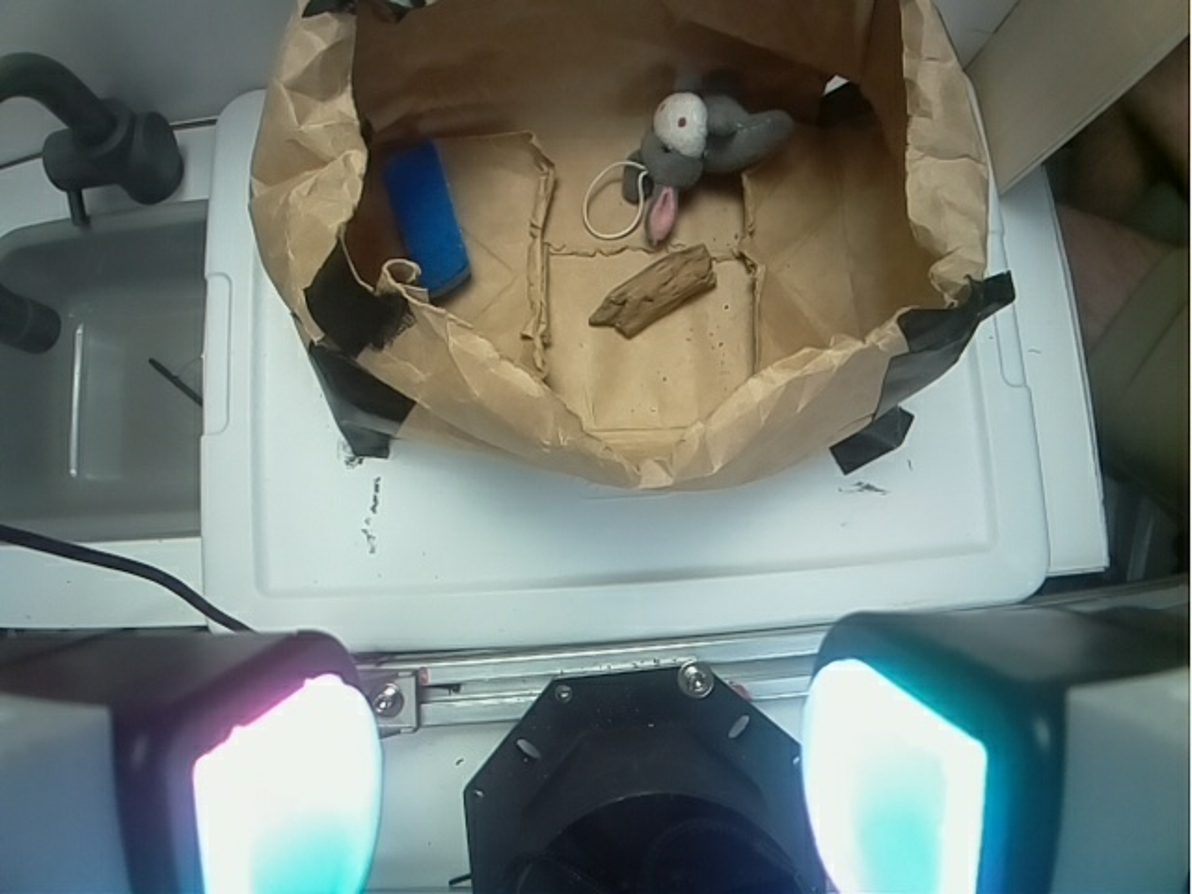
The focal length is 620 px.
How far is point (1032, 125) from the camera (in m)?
0.269
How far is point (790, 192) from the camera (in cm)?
30.2
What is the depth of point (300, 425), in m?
0.289
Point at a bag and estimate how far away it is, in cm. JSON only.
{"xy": [846, 243], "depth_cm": 30.6}
